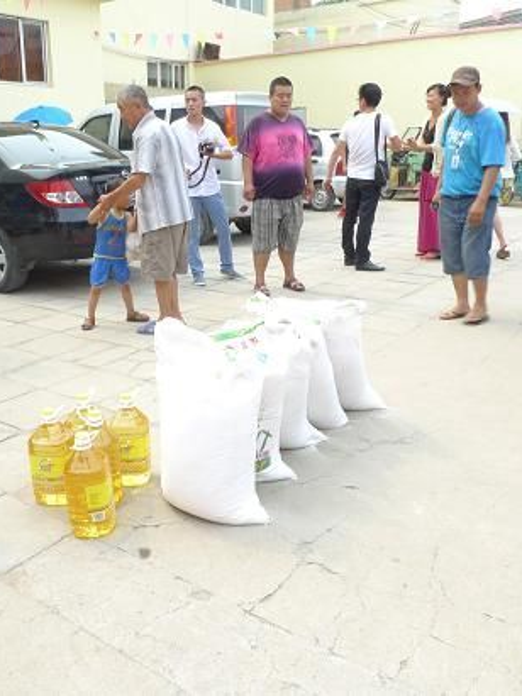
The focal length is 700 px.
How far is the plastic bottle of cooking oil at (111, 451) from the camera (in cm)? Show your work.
Endpoints: (85, 411), (123, 497)
Real size: about 36.6 cm
Apparent size = sqrt((123 - 85)^2 + (497 - 411)^2) = 94 px
Depth = focal length * real size / apparent size = 700 * 36.6 / 94 = 272.6 cm
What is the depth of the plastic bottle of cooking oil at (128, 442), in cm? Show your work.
Endpoints: (123, 395), (142, 486)
Real size: about 37.9 cm
Apparent size = sqrt((142 - 123)^2 + (486 - 395)^2) = 93 px
Depth = focal length * real size / apparent size = 700 * 37.9 / 93 = 285.3 cm
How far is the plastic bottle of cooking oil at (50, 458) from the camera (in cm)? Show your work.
Endpoints: (53, 412), (44, 506)
Real size: about 36.6 cm
Apparent size = sqrt((53 - 44)^2 + (506 - 412)^2) = 94 px
Depth = focal length * real size / apparent size = 700 * 36.6 / 94 = 272.6 cm
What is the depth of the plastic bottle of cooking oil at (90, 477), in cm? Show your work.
Endpoints: (82, 429), (95, 539)
Real size: about 39.2 cm
Apparent size = sqrt((95 - 82)^2 + (539 - 429)^2) = 111 px
Depth = focal length * real size / apparent size = 700 * 39.2 / 111 = 247.2 cm
